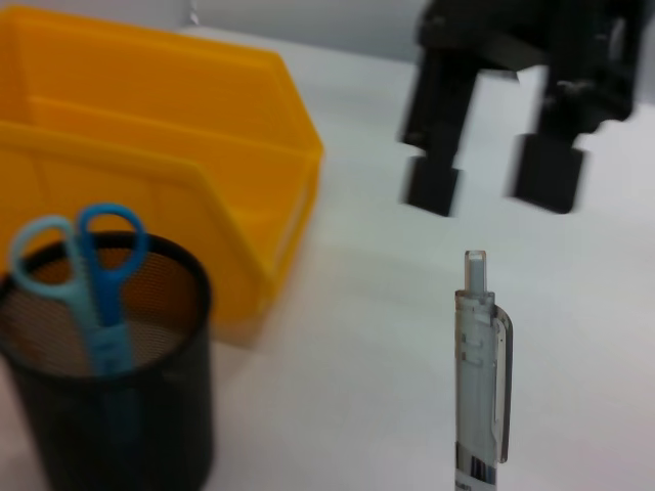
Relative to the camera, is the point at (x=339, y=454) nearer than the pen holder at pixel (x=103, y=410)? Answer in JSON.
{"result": false}

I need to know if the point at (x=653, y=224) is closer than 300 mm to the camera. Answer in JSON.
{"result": false}

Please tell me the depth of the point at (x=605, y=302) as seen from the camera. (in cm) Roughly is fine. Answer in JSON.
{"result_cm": 43}

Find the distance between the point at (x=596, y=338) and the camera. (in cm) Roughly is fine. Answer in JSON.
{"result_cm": 40}

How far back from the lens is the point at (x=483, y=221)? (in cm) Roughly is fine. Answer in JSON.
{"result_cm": 49}

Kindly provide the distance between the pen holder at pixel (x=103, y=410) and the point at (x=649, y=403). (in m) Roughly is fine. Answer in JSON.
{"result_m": 0.30}

